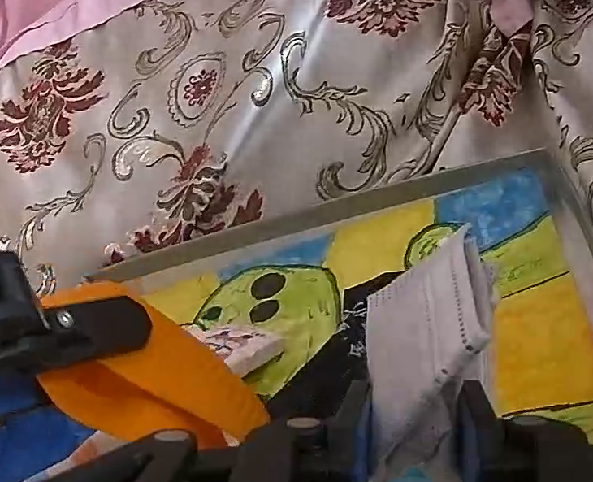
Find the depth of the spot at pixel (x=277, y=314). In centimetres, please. Depth: 35.6 centimetres.
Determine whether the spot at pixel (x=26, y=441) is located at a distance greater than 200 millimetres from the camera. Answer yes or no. Yes.
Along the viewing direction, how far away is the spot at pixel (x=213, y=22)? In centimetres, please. Its depth is about 56.6 centimetres.
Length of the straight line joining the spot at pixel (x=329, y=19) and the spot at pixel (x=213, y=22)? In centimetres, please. Somewhere around 13.4 centimetres.
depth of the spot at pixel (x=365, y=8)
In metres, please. Maybe 0.498 metres.
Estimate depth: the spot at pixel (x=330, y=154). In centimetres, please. The camera is 44.3 centimetres from the spot at pixel (x=330, y=154).
